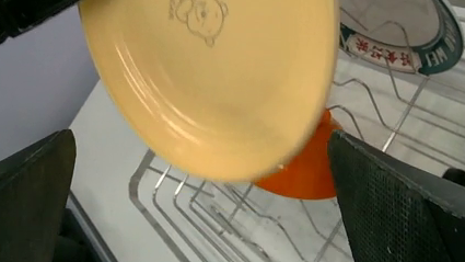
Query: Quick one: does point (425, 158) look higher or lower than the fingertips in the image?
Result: lower
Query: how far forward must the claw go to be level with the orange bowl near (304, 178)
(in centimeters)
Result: 8.1 centimeters
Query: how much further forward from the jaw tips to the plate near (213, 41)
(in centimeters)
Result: 8.8 centimeters
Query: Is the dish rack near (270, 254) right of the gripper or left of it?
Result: right
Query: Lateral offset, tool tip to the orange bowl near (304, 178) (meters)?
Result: right 0.086 meters
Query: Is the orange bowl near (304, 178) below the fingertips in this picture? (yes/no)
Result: yes
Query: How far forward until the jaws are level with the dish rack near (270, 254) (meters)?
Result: 0.062 meters
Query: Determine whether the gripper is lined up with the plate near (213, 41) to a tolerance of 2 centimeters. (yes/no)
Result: no
